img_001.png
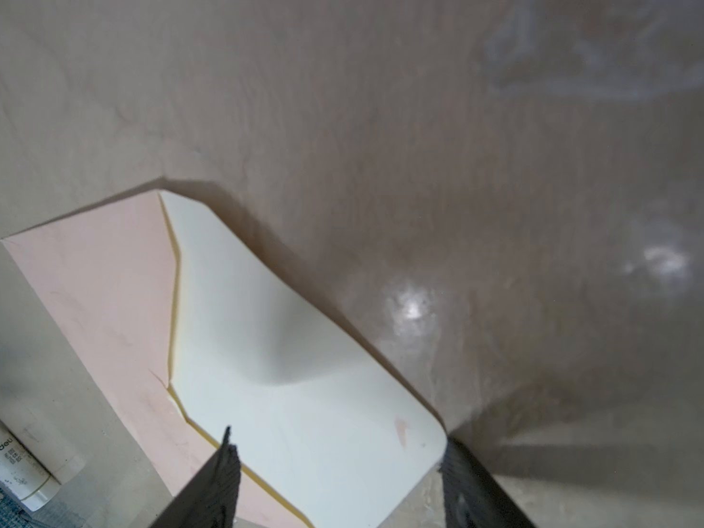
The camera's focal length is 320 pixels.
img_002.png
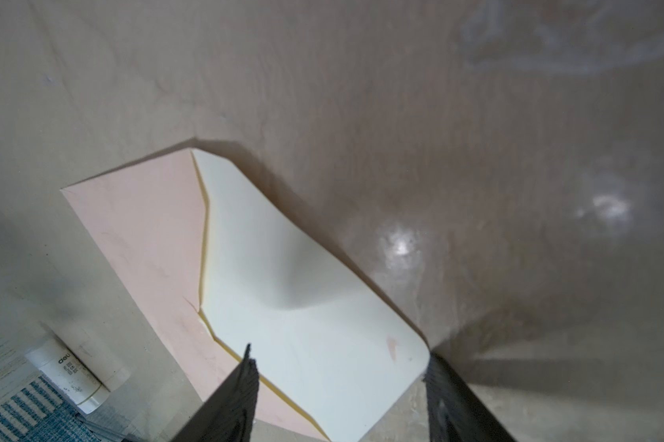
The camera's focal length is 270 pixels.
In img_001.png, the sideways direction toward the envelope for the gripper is left.
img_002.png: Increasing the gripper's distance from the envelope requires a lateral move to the right.
